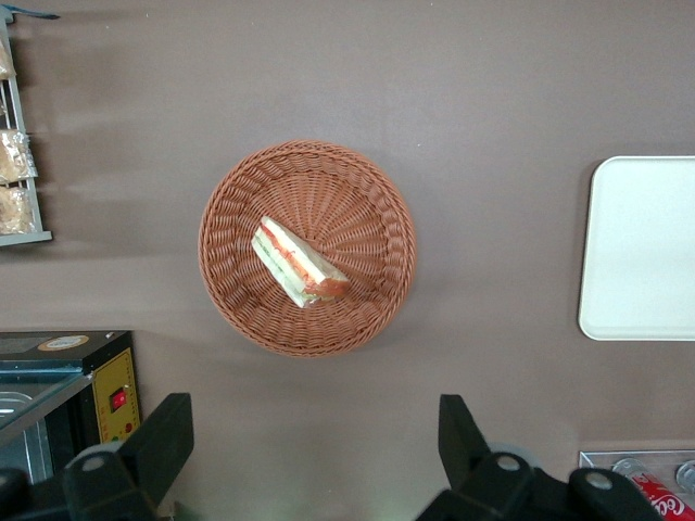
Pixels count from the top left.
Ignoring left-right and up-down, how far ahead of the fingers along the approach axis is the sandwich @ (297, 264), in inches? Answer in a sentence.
Projected onto the approach axis, the distance from the fingertips to the sandwich @ (297, 264) comes to 14.3in.
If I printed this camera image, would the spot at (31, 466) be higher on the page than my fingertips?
No.
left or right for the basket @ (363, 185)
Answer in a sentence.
The lateral correction needed for the basket @ (363, 185) is to the right.
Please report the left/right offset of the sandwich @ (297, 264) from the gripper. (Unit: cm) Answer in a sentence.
The left-right offset of the sandwich @ (297, 264) with respect to the end effector is 5.2cm left.
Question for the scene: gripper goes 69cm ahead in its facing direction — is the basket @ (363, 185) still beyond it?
No
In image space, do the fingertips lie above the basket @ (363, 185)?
No.
